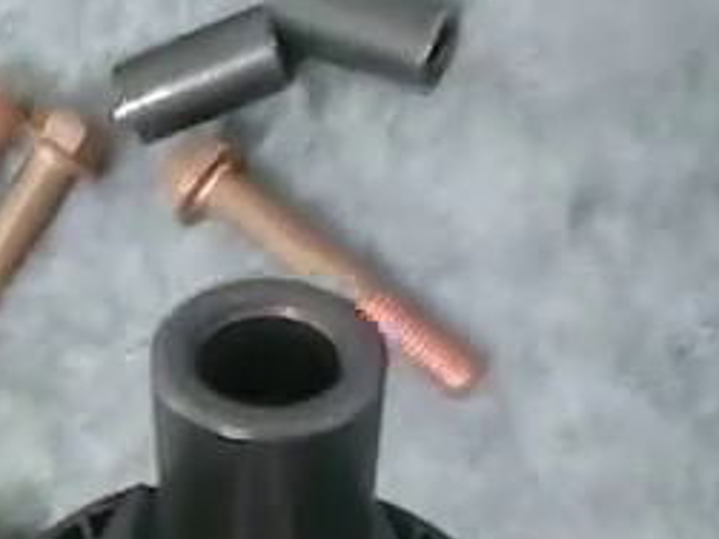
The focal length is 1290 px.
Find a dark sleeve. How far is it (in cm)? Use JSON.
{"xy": [264, 483], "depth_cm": 10.6}
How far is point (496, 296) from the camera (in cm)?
25.2
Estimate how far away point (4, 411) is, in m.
0.276
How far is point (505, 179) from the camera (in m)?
0.255
